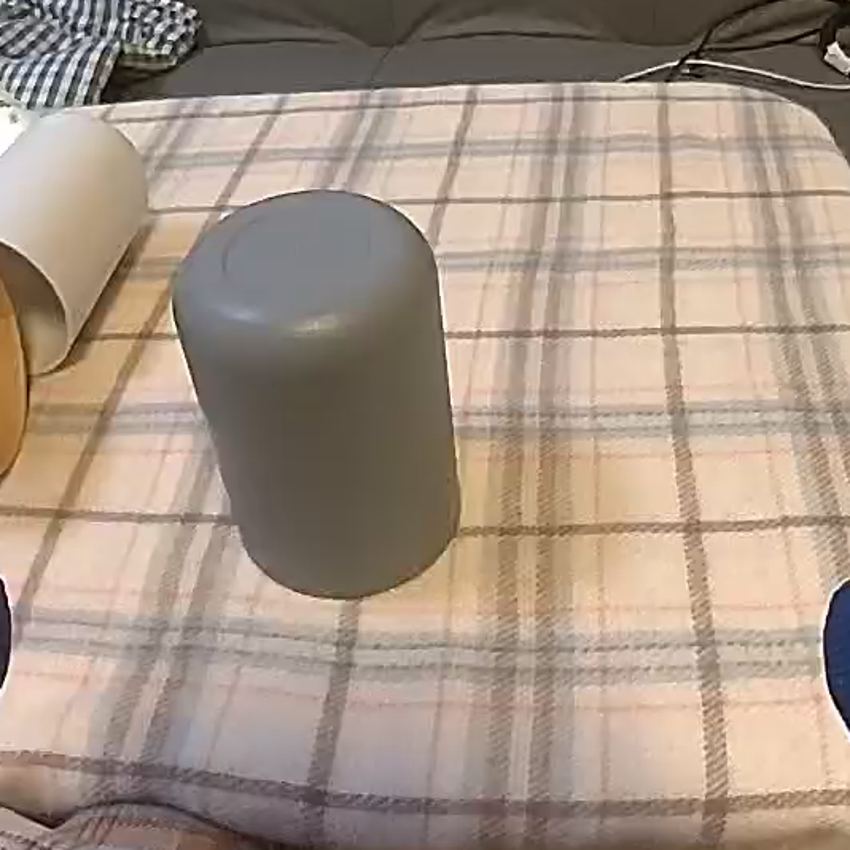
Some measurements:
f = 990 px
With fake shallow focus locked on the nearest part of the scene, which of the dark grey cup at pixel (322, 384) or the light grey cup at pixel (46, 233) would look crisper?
the dark grey cup
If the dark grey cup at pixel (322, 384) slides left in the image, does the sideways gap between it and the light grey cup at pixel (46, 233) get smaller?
yes
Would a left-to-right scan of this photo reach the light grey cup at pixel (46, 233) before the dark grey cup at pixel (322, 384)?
yes
